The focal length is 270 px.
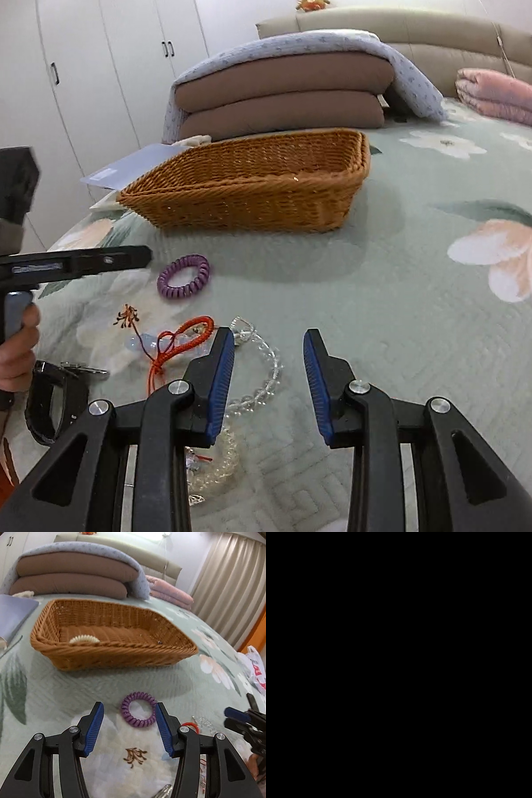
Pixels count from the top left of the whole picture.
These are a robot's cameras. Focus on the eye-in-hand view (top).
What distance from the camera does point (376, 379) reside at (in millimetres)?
134

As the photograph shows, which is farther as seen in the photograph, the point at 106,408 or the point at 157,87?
the point at 157,87

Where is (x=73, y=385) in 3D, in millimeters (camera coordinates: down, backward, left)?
(82, -140, 134)

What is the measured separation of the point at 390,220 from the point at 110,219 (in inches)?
17.42

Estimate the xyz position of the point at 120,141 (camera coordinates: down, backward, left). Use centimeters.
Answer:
(-66.9, -120.1, 78.1)

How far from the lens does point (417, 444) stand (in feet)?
0.203

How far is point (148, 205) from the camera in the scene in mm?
271

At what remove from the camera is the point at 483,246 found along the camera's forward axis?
0.190 meters

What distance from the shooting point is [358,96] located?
0.567 meters

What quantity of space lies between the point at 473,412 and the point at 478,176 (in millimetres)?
357

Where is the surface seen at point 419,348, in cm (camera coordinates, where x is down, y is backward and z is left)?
(5.0, -14.1, -9.3)

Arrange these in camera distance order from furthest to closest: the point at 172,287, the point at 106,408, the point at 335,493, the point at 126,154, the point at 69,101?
the point at 126,154 → the point at 69,101 → the point at 172,287 → the point at 335,493 → the point at 106,408

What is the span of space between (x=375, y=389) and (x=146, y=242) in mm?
314

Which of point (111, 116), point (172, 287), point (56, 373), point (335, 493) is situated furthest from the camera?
point (111, 116)

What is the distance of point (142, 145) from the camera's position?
1.343 metres

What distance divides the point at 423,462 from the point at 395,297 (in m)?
0.135

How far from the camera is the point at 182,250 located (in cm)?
28.4

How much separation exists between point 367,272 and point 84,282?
1.025 ft

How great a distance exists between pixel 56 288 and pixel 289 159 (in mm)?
373

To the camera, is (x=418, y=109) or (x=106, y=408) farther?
(x=418, y=109)

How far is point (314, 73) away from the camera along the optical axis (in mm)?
558

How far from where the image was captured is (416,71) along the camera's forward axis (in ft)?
1.605

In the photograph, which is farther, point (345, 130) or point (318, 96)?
point (318, 96)
